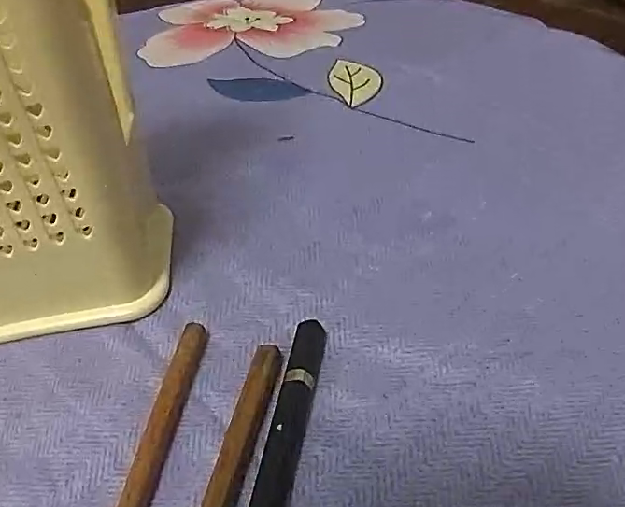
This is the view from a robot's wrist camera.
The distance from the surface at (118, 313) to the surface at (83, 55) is 8.8 centimetres.
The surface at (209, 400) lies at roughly 15.8 centimetres from the camera.
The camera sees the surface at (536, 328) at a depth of 17.0 centimetres.
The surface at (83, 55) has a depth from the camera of 13.2 centimetres.
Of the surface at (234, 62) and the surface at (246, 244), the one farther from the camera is the surface at (234, 62).
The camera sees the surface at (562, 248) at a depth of 19.7 centimetres.
